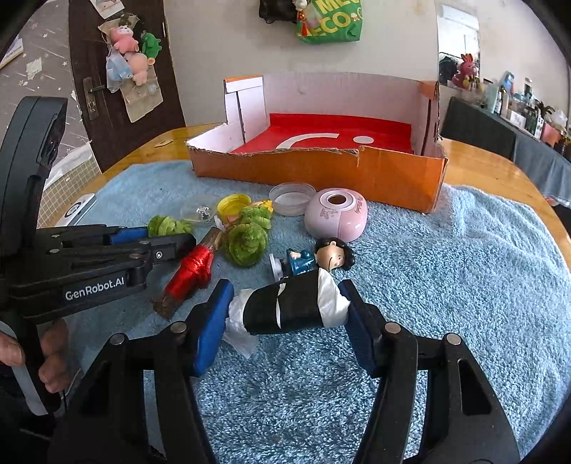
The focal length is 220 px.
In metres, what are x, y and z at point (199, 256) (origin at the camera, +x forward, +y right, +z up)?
(0.140, -0.056, -0.018)

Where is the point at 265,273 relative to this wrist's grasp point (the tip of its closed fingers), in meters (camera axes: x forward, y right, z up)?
(0.016, -0.014, 0.007)

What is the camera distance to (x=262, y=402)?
0.084 m

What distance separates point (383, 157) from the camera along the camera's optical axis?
15.1cm

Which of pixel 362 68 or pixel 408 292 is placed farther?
pixel 362 68

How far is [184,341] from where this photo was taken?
6.7 centimetres

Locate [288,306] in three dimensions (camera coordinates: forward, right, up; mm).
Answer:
(95, 2, -34)

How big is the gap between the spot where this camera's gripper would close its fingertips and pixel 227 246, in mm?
51

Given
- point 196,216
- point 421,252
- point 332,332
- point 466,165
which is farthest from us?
point 466,165

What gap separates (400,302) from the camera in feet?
0.375

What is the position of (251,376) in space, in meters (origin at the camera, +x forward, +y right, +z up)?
(0.096, -0.017, -0.076)

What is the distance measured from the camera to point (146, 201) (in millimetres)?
244

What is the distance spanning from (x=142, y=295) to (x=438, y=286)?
0.211 m

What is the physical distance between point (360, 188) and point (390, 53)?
1430mm

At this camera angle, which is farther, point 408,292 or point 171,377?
point 408,292

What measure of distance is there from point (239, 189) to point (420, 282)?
0.618ft

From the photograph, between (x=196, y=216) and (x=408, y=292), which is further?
(x=196, y=216)

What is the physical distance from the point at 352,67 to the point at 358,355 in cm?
152.5

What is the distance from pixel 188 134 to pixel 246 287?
0.498 metres

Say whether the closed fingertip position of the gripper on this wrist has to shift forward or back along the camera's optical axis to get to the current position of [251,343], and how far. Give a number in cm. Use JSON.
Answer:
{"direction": "back", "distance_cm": 2.7}

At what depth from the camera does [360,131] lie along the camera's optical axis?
0.331 meters

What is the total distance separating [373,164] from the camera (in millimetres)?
159

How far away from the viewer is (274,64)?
46.55 inches

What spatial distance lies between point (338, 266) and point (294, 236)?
4.4 cm

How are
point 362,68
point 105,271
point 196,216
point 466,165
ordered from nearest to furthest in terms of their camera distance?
point 105,271 → point 196,216 → point 466,165 → point 362,68

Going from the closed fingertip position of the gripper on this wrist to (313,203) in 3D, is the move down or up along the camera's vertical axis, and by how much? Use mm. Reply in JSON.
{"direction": "up", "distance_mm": 56}

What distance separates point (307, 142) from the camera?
315 mm
